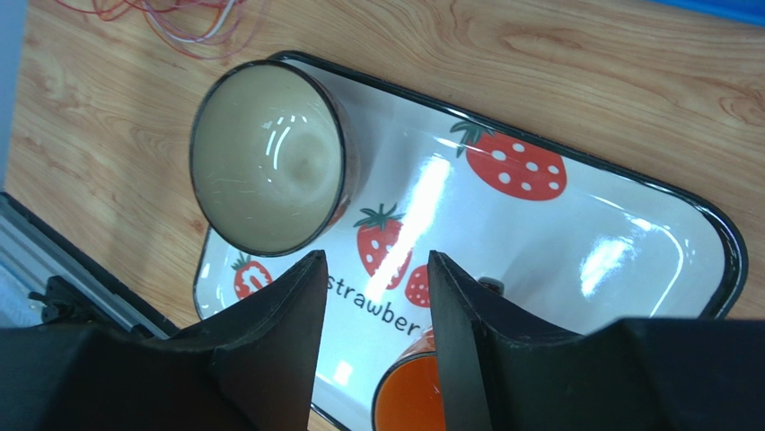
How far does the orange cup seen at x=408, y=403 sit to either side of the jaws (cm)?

That's 1.7 centimeters to the right.

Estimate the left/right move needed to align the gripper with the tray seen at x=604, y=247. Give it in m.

About 0.139 meters to the right, I think.

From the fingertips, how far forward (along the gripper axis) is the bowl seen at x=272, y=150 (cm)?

Around 15.4 centimeters forward.

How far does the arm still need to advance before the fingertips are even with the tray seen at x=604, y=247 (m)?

About 0.052 meters, forward only.

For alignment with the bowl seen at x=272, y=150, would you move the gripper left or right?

My answer: left.

